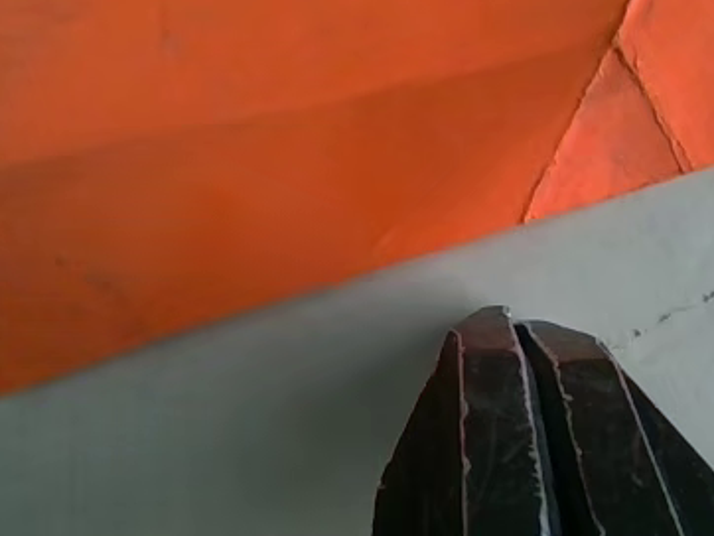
Measured from the camera, the surface at (x=501, y=221) sits behind the surface at (x=425, y=406) by 4 cm.
Between the surface at (x=304, y=397) and the surface at (x=488, y=351), the more distant from the lens is the surface at (x=304, y=397).
The distance between the lens and the surface at (x=417, y=146) is 11 cm.
From the viewpoint of this photo, the surface at (x=638, y=393) is 7 cm away.
